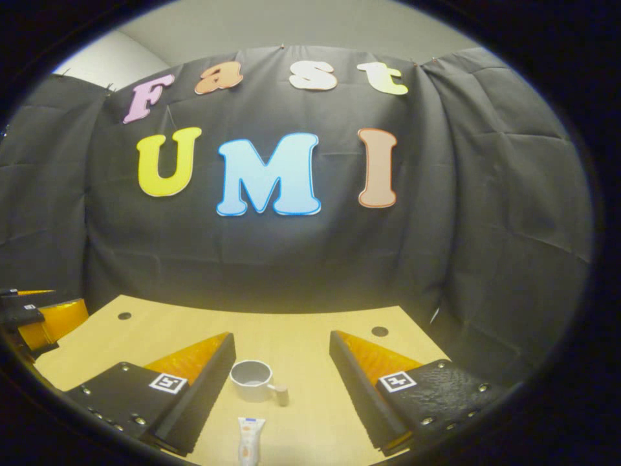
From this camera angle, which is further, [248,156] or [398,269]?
[398,269]

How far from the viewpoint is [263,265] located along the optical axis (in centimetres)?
72.6

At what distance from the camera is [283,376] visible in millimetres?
393

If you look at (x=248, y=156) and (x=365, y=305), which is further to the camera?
(x=365, y=305)

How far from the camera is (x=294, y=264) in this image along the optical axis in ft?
2.416

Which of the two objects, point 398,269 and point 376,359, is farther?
point 398,269

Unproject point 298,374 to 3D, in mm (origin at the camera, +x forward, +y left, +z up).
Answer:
(404, 17, -399)

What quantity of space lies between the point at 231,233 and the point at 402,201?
678 mm

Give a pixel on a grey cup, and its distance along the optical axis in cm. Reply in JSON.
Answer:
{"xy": [253, 380], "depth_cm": 33.8}

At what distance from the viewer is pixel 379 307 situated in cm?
82.6

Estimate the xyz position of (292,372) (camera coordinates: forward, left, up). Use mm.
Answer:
(410, 34, -397)

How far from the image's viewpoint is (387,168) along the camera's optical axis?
0.734 meters

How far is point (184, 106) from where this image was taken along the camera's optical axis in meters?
0.602

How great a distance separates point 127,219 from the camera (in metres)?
0.618

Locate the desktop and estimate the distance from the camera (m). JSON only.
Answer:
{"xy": [297, 343], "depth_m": 0.536}

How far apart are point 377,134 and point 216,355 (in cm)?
87.6

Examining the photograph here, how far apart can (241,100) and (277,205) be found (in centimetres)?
53.0

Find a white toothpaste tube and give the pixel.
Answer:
(249, 441)

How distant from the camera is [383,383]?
2.50 inches

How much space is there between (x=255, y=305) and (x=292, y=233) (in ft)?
1.163
